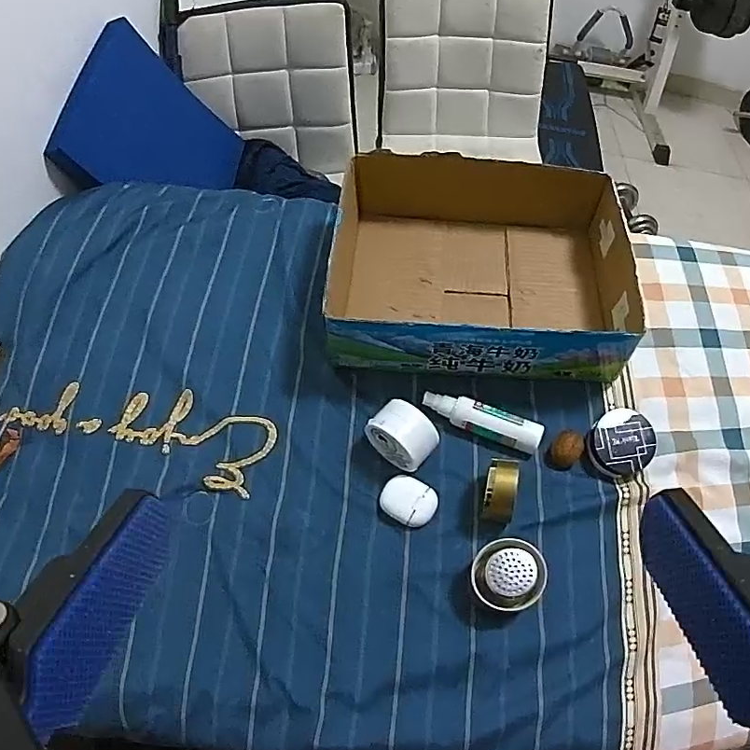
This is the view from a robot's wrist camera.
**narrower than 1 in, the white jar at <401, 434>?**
no

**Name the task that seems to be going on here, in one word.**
Packing

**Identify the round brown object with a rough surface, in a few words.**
A walnut

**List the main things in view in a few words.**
Box, spray bottle, rolls, white case, walnut, round tin, metal cup, chairs

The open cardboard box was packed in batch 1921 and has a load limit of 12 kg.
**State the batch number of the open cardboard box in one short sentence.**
The open cardboard box was packed in batch 1921.

